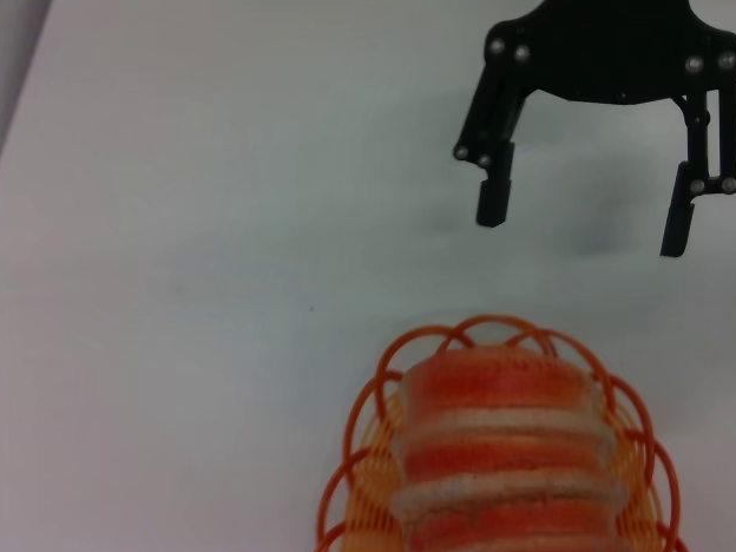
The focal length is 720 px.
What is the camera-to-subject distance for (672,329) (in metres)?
0.306

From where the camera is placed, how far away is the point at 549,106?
1.245ft

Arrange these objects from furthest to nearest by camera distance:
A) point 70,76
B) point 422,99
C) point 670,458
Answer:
1. point 70,76
2. point 422,99
3. point 670,458

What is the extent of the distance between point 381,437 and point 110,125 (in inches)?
11.32

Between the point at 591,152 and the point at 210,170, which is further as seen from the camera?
the point at 210,170

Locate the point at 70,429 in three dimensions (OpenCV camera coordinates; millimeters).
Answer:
(-146, 75, 352)

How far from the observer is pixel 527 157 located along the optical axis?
1.205 ft

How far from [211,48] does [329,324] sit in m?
0.225

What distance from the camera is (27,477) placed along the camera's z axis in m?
0.345

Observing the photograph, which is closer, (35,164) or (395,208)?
(395,208)

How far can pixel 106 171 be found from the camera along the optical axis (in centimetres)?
43.6

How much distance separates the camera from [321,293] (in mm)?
357

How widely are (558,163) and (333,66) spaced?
0.153 m

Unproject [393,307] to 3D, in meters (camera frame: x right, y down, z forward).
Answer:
(0.012, 0.015, 0.343)

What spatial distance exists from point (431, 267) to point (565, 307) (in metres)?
0.066

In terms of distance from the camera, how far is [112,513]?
325 mm

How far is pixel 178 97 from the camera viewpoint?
17.83 inches
